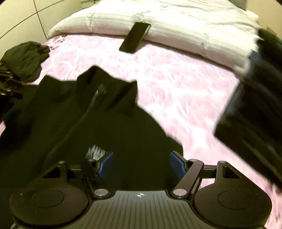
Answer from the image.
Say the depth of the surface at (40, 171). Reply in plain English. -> That's 18.3 centimetres.
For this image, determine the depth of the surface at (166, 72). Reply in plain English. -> 33.4 centimetres, roughly.
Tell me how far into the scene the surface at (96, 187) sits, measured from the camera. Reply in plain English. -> Depth: 6.0 centimetres.
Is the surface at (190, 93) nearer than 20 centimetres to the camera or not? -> no
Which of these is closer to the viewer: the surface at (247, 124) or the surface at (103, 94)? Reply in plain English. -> The surface at (247, 124), by the look of it.
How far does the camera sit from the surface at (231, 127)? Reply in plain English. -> Roughly 21.9 centimetres from the viewpoint.
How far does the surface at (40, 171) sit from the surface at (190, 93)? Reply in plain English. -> I get 35.4 centimetres.
